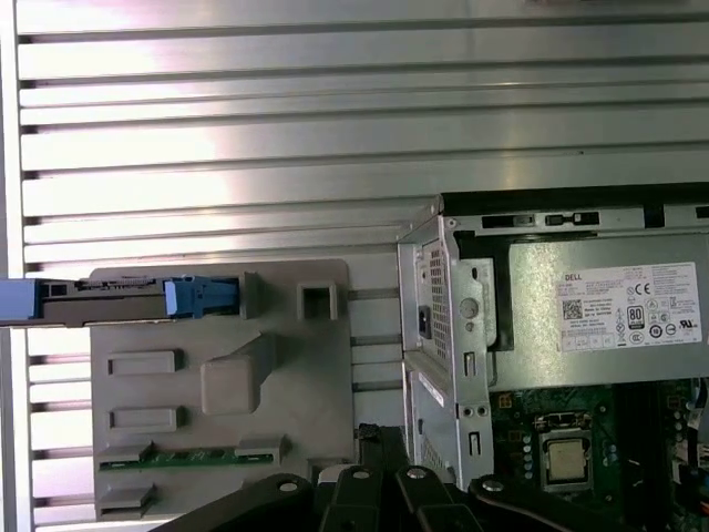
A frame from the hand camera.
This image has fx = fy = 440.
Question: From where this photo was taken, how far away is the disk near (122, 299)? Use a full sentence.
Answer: The disk near (122, 299) appears at a camera distance of 22.1 cm.

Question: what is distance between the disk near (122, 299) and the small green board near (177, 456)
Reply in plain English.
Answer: Straight-line distance, the disk near (122, 299) to the small green board near (177, 456): 19.0 cm.

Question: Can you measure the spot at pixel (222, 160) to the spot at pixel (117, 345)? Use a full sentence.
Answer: Taking depth into account, the spot at pixel (222, 160) and the spot at pixel (117, 345) are 17.9 cm apart.

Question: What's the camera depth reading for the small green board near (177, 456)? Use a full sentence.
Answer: The distance from the camera to the small green board near (177, 456) is 35.2 cm.

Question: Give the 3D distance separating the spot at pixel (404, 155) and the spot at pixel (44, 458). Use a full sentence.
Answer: The spot at pixel (44, 458) lies at a distance from the spot at pixel (404, 155) of about 40.3 cm.

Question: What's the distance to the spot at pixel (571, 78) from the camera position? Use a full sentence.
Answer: From where the picture was taken, the spot at pixel (571, 78) is about 39.4 cm away.

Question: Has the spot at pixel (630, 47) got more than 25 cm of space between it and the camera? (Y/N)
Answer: Y

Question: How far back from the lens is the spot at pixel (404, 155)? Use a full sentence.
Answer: Measured from the camera, the spot at pixel (404, 155) is 38.6 cm away.

